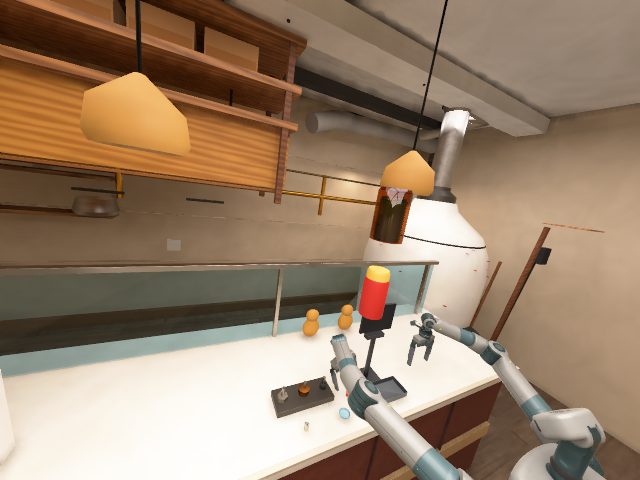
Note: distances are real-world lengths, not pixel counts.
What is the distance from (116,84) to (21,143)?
1.08 metres

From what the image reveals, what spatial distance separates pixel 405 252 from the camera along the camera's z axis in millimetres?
2411

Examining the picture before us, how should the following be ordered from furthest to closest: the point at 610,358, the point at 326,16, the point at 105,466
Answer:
the point at 610,358 → the point at 326,16 → the point at 105,466

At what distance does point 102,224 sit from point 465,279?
161.40 inches

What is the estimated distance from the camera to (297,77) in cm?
242.2

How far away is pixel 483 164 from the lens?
3500 millimetres

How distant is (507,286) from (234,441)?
145.55 inches

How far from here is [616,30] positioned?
147.1 cm

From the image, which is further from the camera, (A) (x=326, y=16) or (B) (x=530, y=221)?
(B) (x=530, y=221)

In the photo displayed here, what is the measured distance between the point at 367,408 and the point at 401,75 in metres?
2.42

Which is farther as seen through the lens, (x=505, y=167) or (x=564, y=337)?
(x=505, y=167)

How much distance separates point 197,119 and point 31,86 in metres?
0.80

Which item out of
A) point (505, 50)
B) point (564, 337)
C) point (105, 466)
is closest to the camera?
point (105, 466)

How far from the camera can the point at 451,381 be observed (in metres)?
1.43

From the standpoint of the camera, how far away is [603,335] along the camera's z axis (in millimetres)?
2399

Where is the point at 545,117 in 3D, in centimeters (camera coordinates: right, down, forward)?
(271.7, -147.6, 276.8)

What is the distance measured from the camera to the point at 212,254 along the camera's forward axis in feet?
10.94

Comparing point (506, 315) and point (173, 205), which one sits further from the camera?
point (173, 205)

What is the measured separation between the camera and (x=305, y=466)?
36.90 inches

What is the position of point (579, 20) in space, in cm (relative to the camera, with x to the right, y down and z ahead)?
(162.4, -137.3, 143.8)

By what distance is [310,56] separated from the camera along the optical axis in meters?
2.27

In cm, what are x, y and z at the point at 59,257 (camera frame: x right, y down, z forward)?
(-299.3, 20.1, 264.0)

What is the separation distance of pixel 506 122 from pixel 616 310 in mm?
2278
